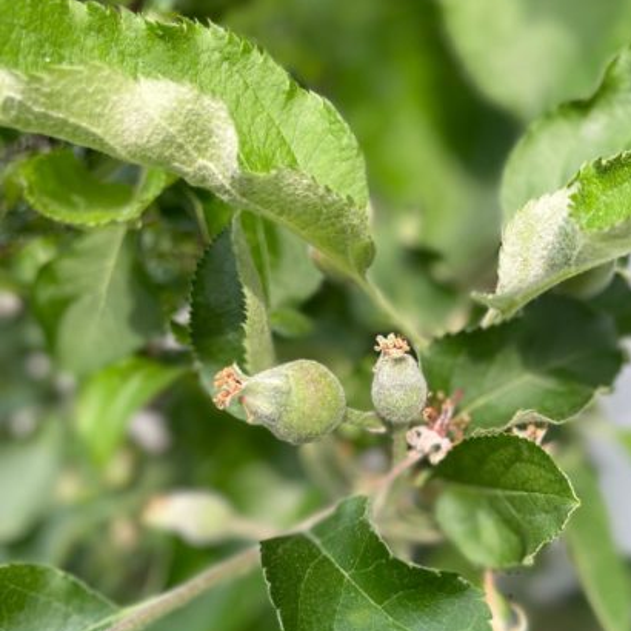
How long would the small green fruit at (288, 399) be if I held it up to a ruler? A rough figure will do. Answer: About 1 in.
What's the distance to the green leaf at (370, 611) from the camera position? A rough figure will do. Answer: About 12 in.
